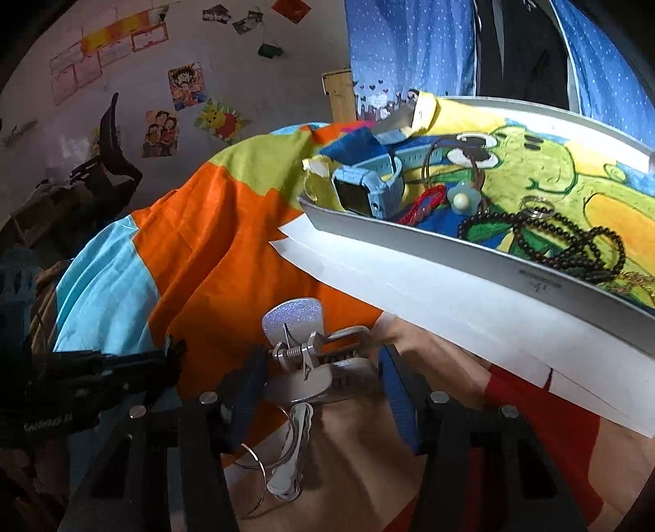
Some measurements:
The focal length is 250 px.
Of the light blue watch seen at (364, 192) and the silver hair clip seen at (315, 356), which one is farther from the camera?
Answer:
light blue watch
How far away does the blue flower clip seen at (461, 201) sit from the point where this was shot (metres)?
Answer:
0.141
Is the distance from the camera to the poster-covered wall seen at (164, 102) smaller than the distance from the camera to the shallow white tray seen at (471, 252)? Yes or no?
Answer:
No.
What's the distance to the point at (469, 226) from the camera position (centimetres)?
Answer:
14.0
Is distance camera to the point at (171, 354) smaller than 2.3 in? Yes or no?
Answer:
No.
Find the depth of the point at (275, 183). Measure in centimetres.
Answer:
29.1
